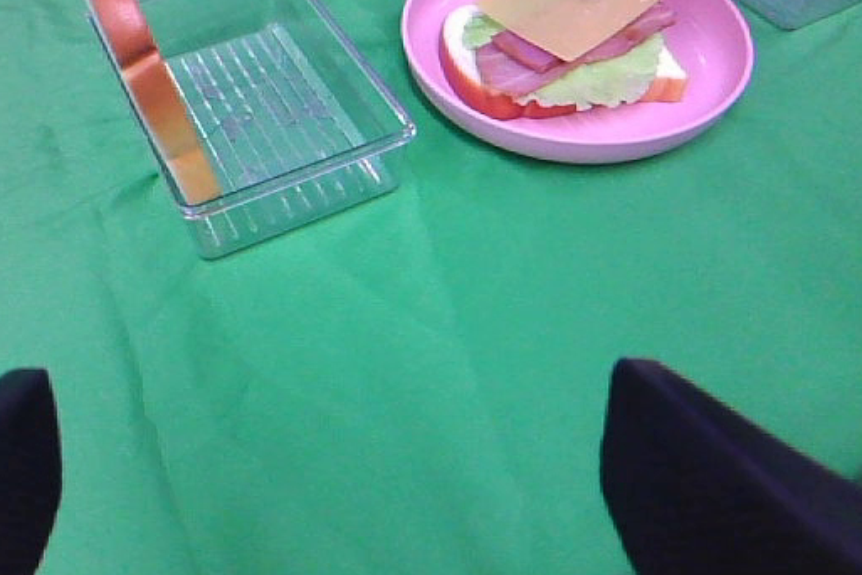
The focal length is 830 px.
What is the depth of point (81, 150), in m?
0.502
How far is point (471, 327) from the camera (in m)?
0.414
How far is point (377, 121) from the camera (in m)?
0.473
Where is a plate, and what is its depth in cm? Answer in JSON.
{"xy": [709, 39], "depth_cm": 52.7}
